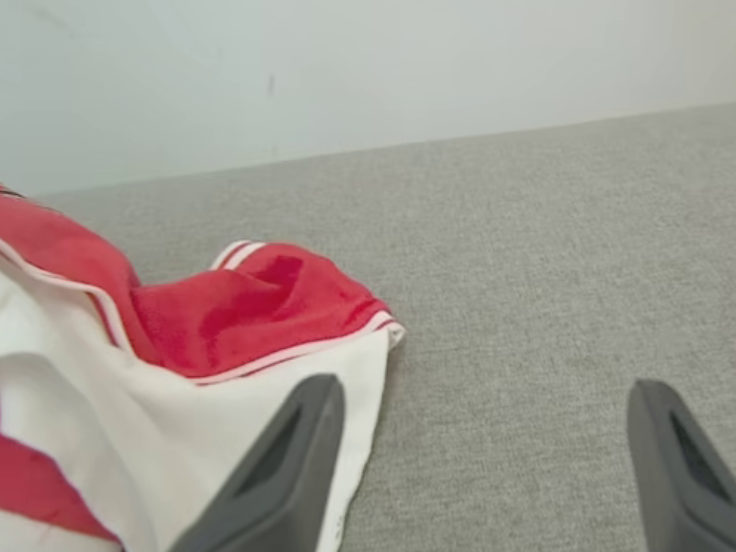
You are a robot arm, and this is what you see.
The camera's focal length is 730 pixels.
Query: Estimate the camera's range to the surface at [336, 82].
Options: 36.9 cm | 61.8 cm
Result: 61.8 cm
Query: If I'm looking through this camera, how far away is the surface at [476, 43]?
Options: 112.8 cm | 59.7 cm
Result: 59.7 cm
Query: What's the camera's distance to the surface at [560, 55]?
Options: 94.6 cm | 37.8 cm | 59.8 cm
Result: 59.8 cm
Query: Checking: how far is the surface at [71, 474] from my camera right now?
Options: 7.5 cm | 15.8 cm
Result: 15.8 cm
Query: please estimate depth for the surface at [57, 418]
Options: 24.0 cm | 15.7 cm
Result: 15.7 cm
